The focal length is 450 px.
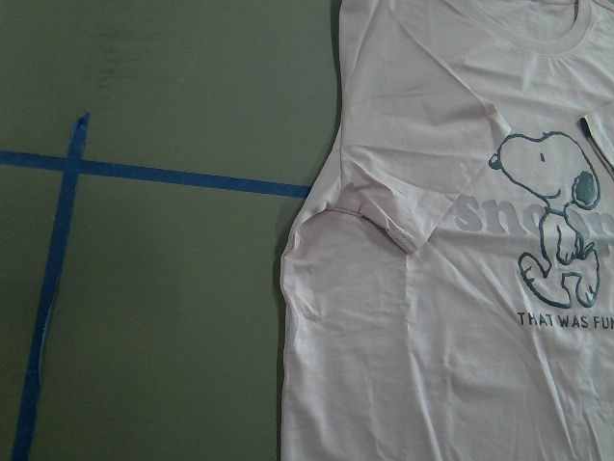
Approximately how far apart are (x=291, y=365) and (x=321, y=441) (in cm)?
5.4

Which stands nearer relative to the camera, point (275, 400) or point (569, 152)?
point (275, 400)

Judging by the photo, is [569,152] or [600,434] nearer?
[600,434]

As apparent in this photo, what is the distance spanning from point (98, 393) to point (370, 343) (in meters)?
0.18

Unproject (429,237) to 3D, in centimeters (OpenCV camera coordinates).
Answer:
(10.0, 0.6, 36.6)

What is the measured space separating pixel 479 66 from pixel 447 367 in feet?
0.94

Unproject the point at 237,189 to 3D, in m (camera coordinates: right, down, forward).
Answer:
(-0.052, -0.031, 0.339)

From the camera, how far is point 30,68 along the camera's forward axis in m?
0.32

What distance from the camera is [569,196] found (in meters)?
0.42

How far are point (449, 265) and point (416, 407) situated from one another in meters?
0.11

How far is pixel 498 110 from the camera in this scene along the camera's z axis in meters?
0.43

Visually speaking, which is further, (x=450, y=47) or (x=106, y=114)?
(x=450, y=47)

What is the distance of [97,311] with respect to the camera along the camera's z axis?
0.29 meters

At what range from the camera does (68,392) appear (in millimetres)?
275

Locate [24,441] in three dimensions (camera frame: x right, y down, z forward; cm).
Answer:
(-16.7, 12.5, 26.3)

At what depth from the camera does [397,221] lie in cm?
36.1

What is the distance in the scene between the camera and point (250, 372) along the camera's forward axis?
305mm

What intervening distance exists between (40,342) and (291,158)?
0.704ft

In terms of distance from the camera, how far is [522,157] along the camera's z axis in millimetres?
418

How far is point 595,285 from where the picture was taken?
1.303 feet

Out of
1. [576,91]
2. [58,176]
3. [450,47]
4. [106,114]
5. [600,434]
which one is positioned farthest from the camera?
[576,91]

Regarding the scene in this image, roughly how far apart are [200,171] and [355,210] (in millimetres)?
122

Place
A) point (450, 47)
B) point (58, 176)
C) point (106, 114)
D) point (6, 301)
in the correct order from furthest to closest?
point (450, 47) > point (106, 114) > point (58, 176) > point (6, 301)
